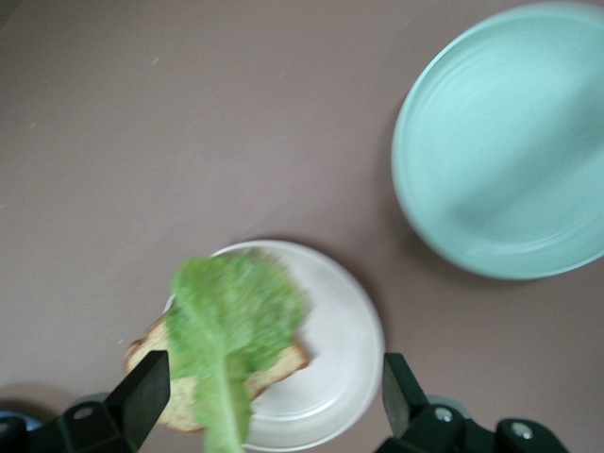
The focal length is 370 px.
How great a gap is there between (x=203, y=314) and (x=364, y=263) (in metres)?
0.143

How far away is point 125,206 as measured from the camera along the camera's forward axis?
34.4 centimetres

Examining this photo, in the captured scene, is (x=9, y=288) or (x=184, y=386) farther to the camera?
(x=9, y=288)

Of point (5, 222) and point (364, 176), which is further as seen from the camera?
point (5, 222)

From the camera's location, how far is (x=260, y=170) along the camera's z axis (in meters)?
0.324

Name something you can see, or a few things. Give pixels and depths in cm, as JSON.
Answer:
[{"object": "plate", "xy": [335, 377], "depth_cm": 33.9}]

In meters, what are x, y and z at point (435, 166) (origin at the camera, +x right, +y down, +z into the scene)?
(0.108, -0.050, 0.299)

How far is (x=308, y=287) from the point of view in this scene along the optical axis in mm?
330

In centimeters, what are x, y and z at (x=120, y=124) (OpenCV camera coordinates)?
(-16.8, -9.5, 33.2)

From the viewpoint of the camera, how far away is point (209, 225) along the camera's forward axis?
1.105 ft

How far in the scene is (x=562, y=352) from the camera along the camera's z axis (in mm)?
317

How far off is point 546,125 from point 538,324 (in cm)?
16.8

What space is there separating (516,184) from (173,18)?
322 mm

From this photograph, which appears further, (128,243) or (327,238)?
(128,243)

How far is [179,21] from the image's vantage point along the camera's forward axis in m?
0.313

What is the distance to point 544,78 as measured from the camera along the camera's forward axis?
28.1 centimetres

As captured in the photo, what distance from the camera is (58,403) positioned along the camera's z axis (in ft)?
1.263

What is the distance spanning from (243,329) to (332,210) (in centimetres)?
12.4
